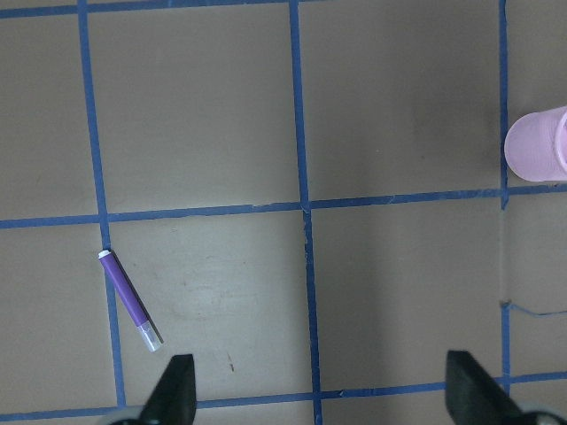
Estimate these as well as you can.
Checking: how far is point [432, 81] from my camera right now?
483mm
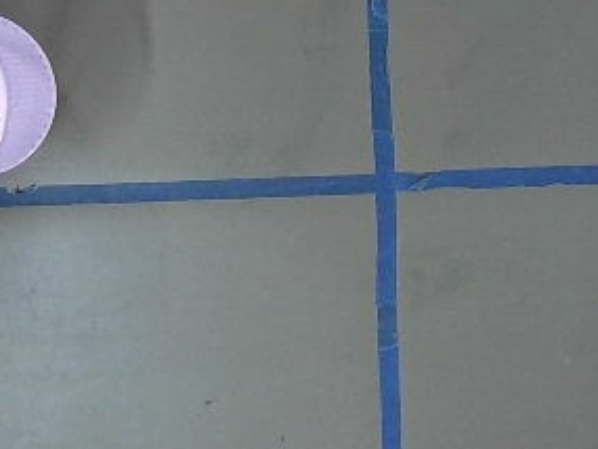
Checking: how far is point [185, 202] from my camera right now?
492mm
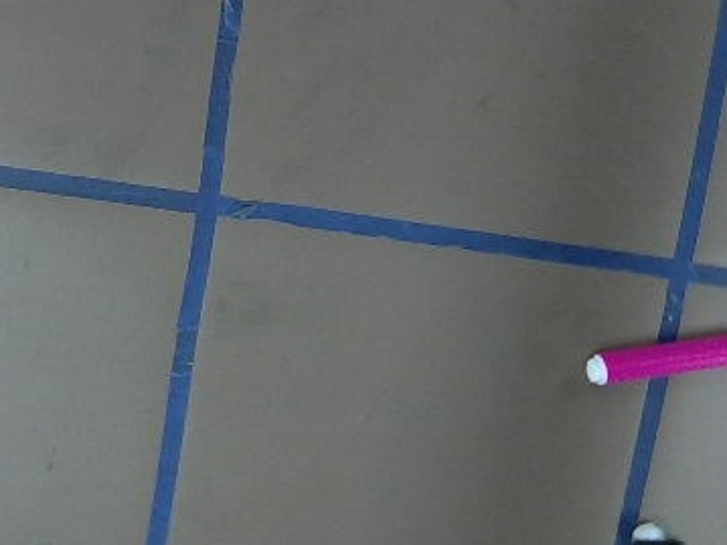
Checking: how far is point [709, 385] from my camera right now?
499mm
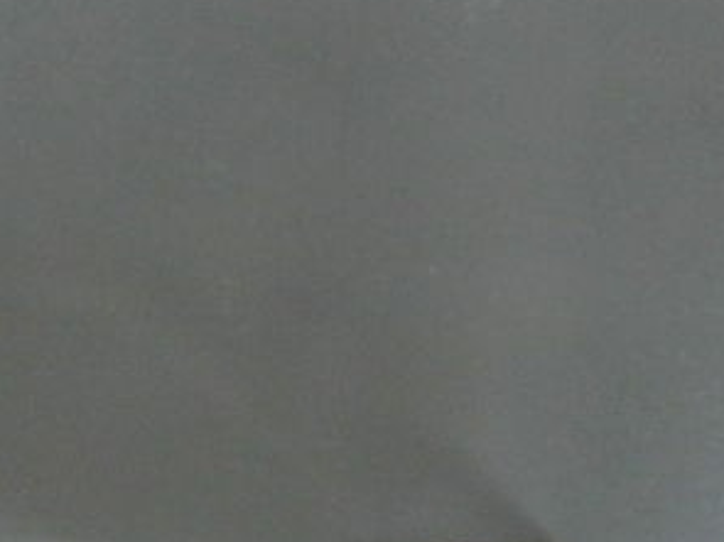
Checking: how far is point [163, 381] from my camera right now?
143mm
